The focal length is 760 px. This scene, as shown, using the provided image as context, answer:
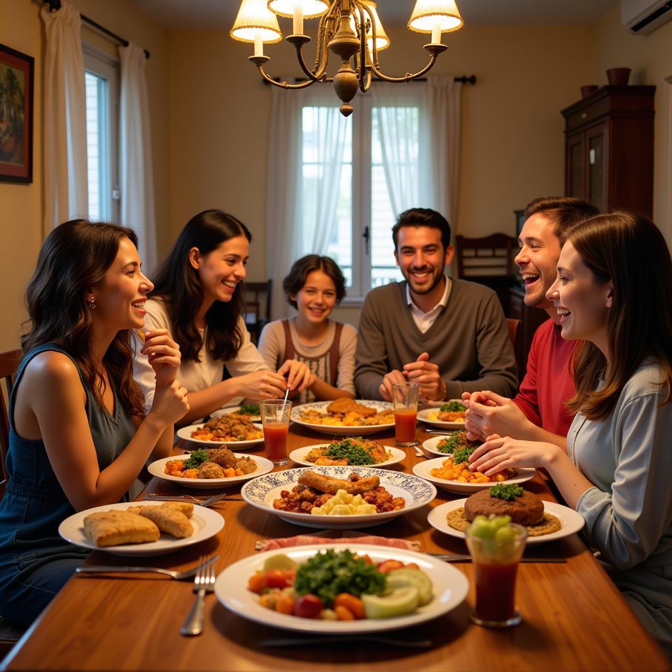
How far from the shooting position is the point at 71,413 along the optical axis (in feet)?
5.44

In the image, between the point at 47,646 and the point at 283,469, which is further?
the point at 283,469

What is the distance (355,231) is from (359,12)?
4.52 metres

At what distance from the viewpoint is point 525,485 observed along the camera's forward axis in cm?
178

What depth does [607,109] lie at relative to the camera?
16.4 ft

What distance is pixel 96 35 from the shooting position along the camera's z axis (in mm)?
4957

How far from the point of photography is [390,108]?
6.42m

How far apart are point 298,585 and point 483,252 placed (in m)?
5.70

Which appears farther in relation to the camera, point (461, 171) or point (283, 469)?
point (461, 171)

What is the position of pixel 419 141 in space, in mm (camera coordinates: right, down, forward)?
(704, -1650, 6449)

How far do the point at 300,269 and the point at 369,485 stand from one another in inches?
74.5

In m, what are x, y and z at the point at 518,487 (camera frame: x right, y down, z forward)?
(0.34, 0.28, 1.40)

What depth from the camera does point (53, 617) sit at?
1.07m

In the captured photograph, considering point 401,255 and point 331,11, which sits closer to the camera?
point 331,11

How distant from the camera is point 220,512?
157 centimetres

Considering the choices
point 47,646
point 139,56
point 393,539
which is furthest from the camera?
point 139,56

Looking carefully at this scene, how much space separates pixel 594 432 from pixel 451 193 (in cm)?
505

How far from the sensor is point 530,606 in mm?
1117

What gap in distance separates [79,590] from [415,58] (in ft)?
19.7

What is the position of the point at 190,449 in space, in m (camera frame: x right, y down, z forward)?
(-0.41, 0.32, 2.13)

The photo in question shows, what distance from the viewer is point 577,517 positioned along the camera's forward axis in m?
1.41

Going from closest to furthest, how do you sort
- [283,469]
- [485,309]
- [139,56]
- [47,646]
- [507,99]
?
[47,646], [283,469], [485,309], [139,56], [507,99]

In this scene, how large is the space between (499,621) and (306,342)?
7.77ft
